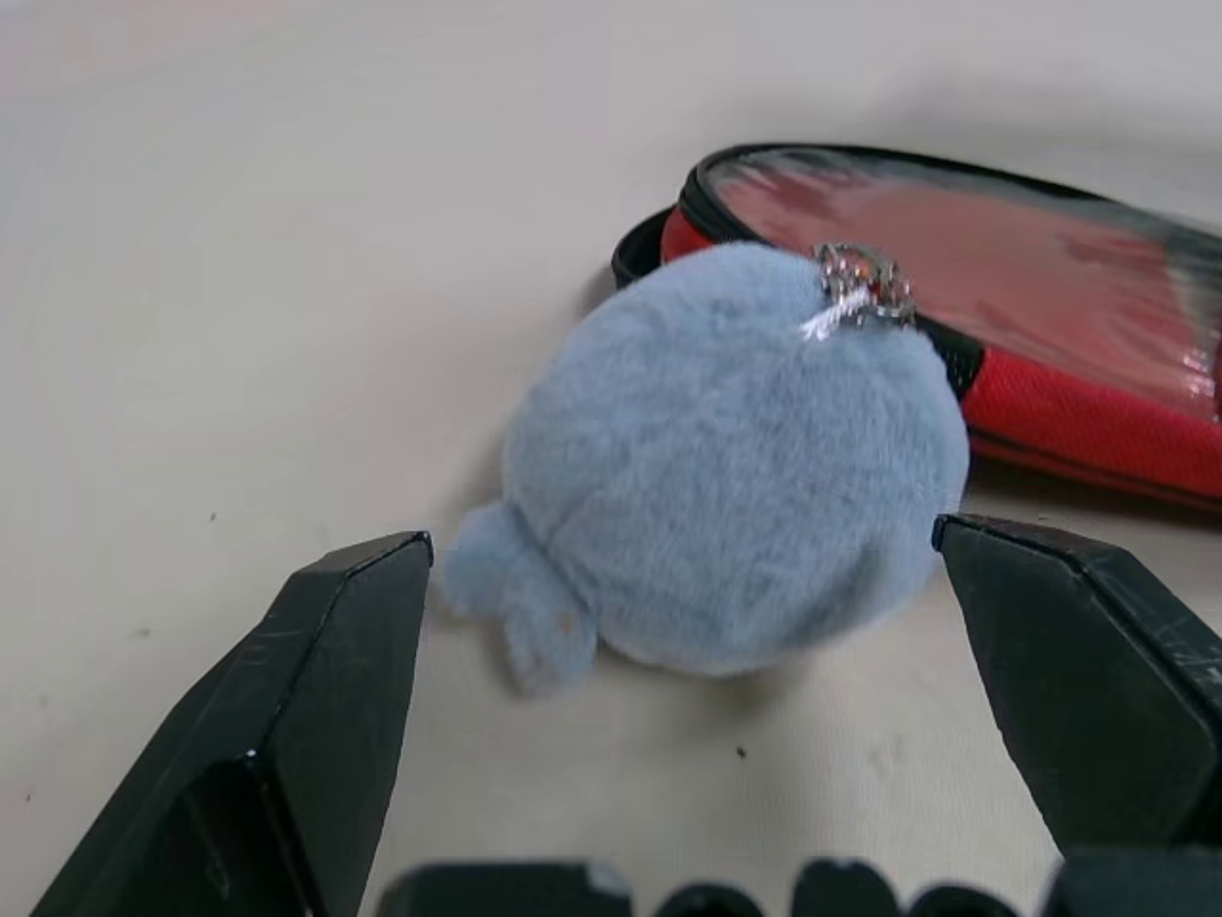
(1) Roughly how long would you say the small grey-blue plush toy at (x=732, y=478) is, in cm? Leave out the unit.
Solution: 9.1
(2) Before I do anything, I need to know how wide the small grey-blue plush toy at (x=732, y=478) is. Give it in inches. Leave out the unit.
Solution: 2.5
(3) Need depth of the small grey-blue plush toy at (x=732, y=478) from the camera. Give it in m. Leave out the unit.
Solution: 0.111
